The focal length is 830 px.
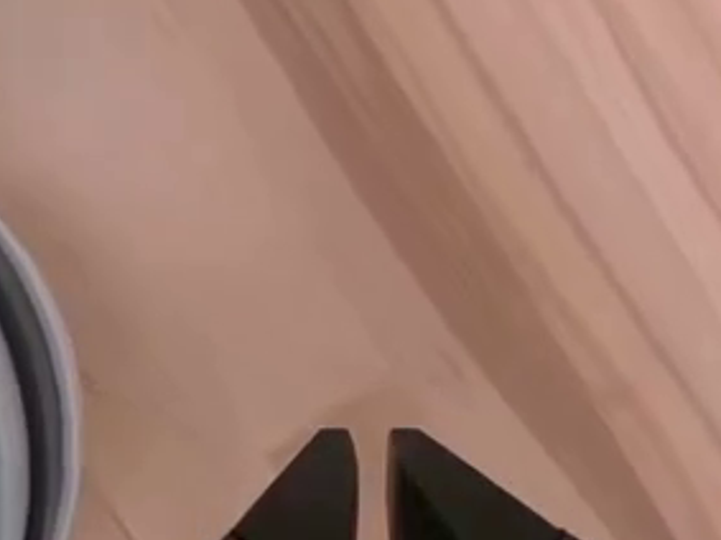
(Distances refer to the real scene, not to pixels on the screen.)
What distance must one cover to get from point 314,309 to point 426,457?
15.3 cm

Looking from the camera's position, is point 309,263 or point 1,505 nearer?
point 1,505

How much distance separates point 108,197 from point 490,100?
0.386 ft

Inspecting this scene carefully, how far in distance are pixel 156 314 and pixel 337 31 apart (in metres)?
0.100

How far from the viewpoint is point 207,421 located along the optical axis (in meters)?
0.243

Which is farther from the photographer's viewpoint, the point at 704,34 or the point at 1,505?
the point at 704,34

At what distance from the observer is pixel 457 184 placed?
25.1 cm

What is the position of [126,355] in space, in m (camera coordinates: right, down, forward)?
(-0.070, 0.026, 0.242)

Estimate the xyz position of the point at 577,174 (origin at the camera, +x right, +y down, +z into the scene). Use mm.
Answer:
(64, -28, 254)

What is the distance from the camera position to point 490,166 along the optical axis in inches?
9.94

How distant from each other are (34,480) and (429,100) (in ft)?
0.518

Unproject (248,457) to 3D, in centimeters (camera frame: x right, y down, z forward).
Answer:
(-3.4, 5.6, 24.4)

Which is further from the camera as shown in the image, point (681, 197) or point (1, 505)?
point (681, 197)

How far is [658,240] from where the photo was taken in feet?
0.838

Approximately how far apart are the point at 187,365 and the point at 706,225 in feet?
0.532

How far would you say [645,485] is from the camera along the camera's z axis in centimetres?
25.3

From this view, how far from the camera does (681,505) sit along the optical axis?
25.3 cm

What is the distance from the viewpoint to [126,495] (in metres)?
0.240

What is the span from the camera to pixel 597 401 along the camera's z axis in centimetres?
25.2

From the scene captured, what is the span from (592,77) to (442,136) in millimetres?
48

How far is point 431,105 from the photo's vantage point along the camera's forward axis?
0.252 meters
